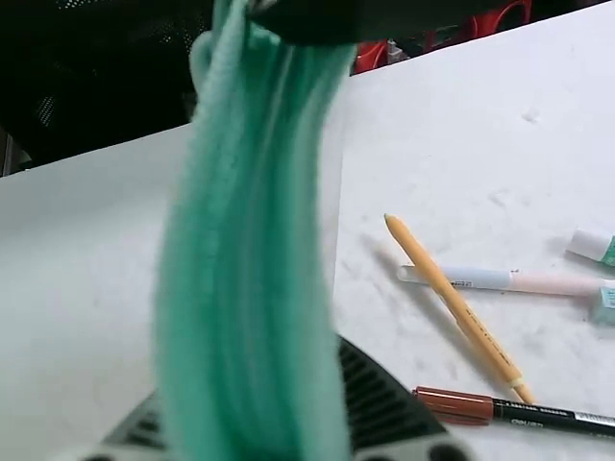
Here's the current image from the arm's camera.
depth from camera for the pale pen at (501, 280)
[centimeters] Approx. 27.8 cm
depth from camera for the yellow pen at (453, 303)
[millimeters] Approx. 266 mm
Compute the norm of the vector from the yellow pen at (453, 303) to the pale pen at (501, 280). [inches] Approx. 1.5 in
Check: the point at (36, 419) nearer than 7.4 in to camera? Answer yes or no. No
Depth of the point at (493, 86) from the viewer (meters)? Approx. 0.454 m
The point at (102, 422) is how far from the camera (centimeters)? Approx. 24.2 cm
